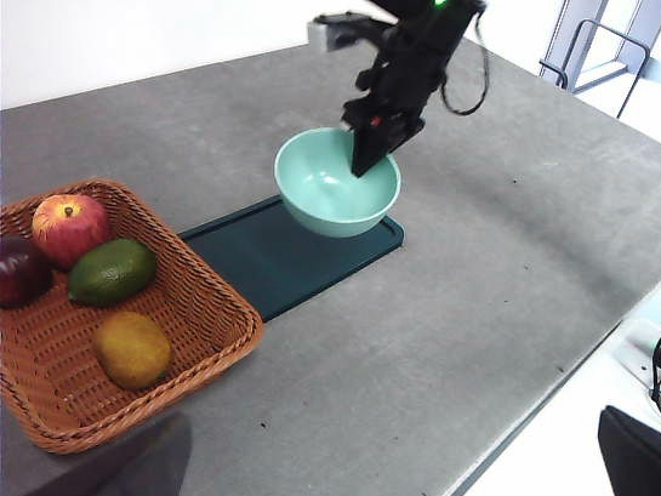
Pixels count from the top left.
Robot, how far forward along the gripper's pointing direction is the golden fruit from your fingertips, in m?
0.316
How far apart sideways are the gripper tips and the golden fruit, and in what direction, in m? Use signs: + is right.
-0.226
